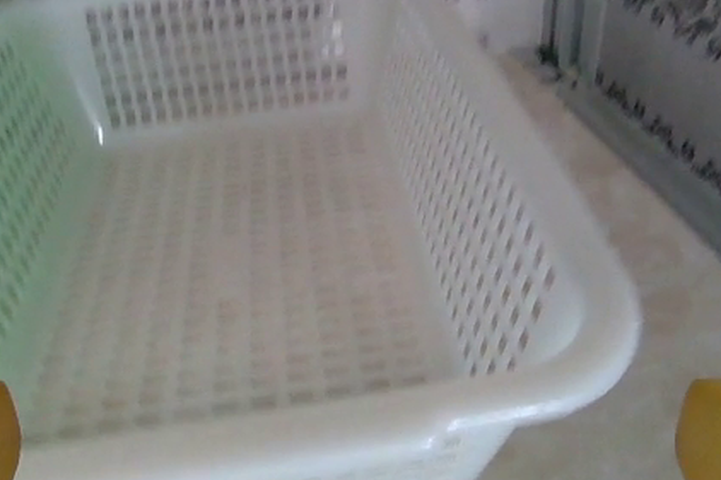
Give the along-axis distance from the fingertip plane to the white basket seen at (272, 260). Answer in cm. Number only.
22.1
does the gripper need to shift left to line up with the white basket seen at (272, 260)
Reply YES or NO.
YES
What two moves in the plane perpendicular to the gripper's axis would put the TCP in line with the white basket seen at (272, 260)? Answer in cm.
3.8 left and 12.4 down
